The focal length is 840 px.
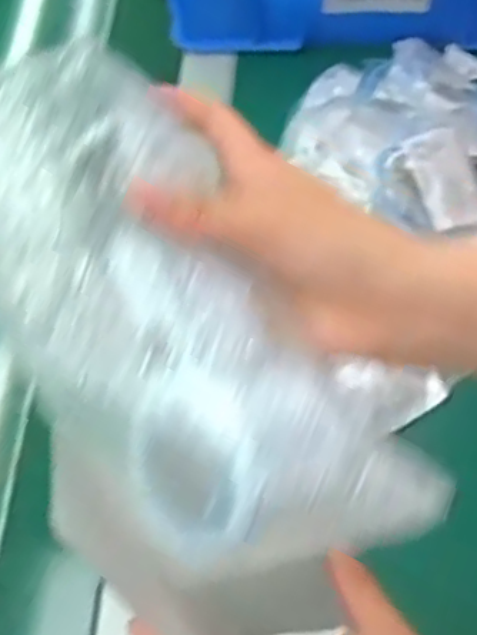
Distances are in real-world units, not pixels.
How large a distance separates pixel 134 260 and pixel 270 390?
2.74 inches

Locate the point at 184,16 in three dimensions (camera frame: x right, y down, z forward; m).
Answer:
(-0.041, -0.229, 0.624)

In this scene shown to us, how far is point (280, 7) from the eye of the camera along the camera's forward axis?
61.6 centimetres

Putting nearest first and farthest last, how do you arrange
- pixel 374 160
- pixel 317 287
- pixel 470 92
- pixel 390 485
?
pixel 390 485 → pixel 317 287 → pixel 374 160 → pixel 470 92

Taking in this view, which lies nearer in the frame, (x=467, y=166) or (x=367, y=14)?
(x=467, y=166)

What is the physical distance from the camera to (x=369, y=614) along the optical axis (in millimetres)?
334

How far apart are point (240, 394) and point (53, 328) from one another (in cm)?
6.7

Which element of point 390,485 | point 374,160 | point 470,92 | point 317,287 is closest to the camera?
point 390,485

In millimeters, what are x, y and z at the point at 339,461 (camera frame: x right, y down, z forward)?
(32, 45, 269)

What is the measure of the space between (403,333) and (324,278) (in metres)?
0.035

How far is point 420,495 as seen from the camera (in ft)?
0.863

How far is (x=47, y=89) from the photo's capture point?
29.1 cm

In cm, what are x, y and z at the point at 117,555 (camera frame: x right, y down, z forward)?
(-4.2, 8.2, 30.6)

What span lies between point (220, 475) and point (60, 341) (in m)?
0.070

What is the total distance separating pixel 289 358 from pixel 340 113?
309mm

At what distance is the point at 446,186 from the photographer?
54.9 centimetres

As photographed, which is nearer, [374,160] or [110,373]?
[110,373]

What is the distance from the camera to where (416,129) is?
0.569m

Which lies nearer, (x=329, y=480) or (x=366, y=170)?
(x=329, y=480)

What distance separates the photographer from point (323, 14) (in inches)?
24.53

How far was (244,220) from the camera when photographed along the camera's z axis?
0.301 metres

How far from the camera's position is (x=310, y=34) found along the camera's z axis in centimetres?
64.5

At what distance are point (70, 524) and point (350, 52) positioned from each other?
1.564 ft
